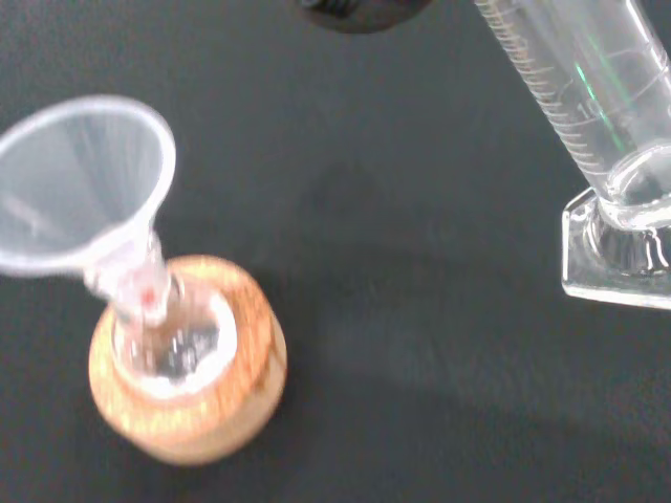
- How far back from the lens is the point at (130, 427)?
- 247 mm
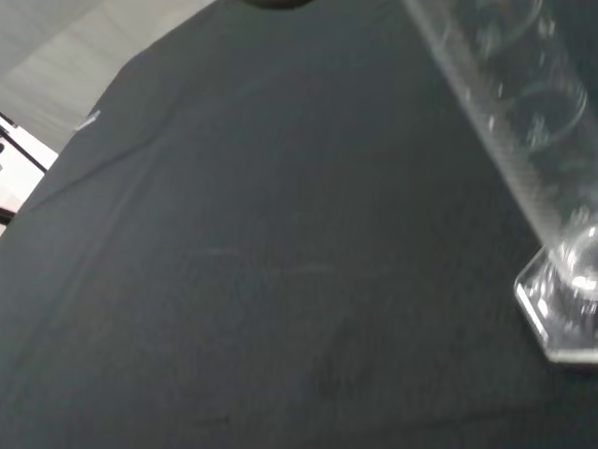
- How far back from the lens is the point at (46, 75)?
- 2203 mm
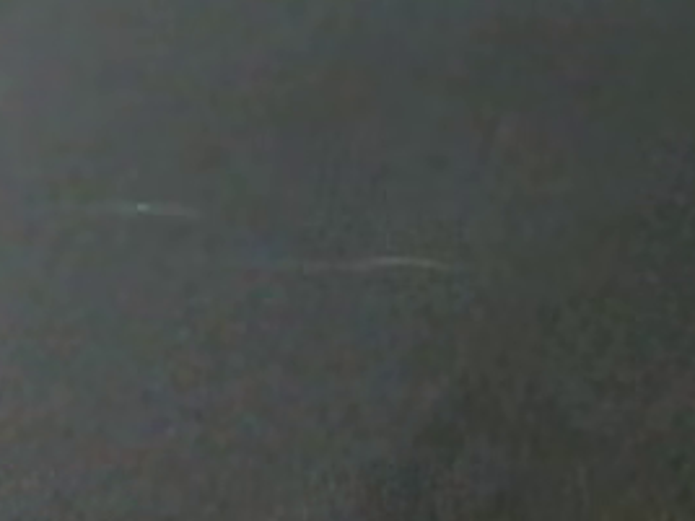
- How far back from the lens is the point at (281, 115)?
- 372 mm
